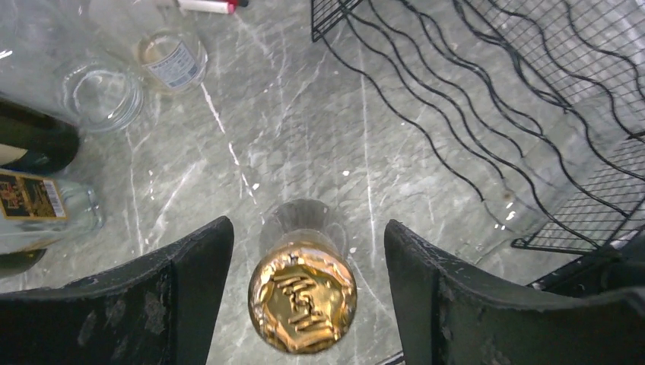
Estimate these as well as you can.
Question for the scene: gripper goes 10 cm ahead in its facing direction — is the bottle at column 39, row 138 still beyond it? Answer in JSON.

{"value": true}

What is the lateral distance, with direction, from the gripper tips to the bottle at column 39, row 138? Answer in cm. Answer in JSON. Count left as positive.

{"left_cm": 28.9}

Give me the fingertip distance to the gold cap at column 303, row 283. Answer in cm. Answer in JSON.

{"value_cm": 6.8}

